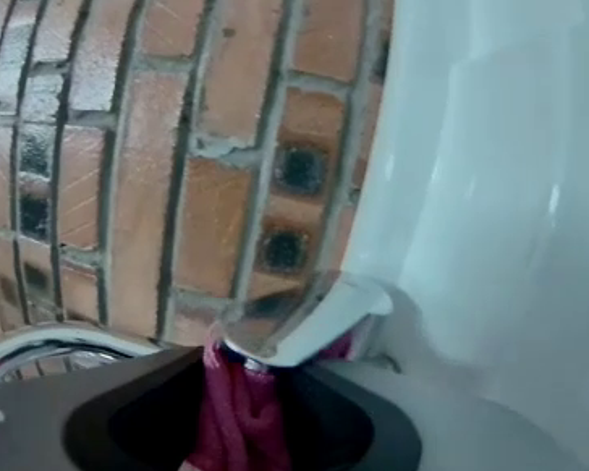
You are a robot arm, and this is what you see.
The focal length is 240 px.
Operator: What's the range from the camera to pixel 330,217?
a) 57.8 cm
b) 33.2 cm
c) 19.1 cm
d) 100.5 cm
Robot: c)
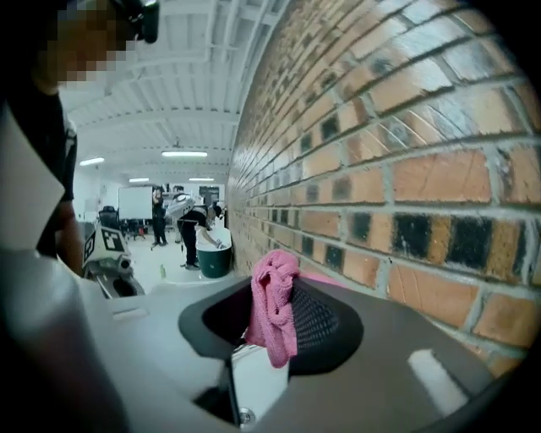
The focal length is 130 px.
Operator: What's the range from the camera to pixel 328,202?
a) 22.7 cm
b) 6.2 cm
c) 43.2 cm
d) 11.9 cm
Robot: a)
